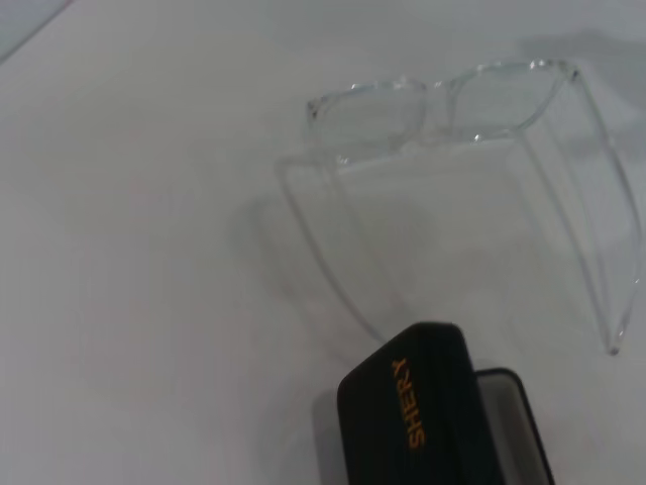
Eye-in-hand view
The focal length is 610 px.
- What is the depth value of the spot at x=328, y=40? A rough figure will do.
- 16 in
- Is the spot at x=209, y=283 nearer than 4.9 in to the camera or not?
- No
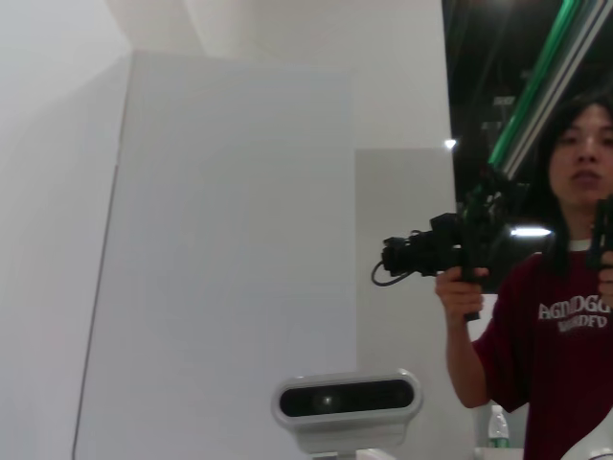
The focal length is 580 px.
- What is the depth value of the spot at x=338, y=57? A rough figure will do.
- 87 in
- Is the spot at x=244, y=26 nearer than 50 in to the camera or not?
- No
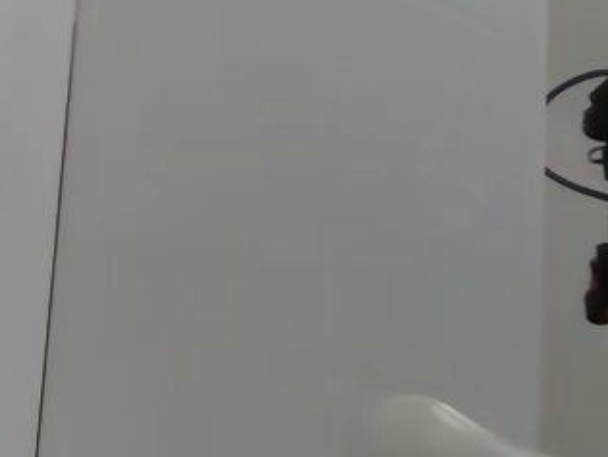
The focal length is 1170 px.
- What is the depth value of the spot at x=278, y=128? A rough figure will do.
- 38 in
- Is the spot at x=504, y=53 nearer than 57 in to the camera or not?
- Yes
